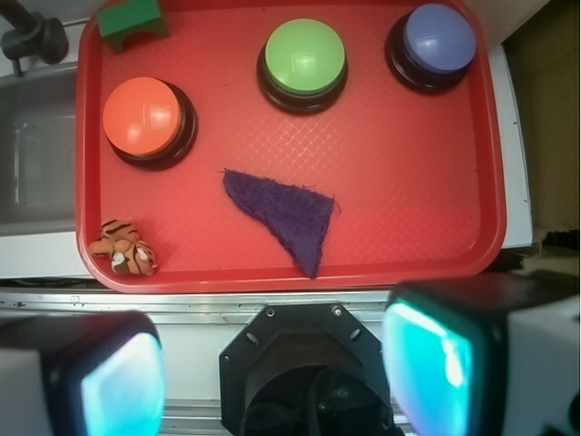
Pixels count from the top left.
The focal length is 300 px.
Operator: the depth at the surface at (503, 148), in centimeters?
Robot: 29.9 cm
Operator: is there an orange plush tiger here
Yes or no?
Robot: yes
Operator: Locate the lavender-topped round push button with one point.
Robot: (439, 38)
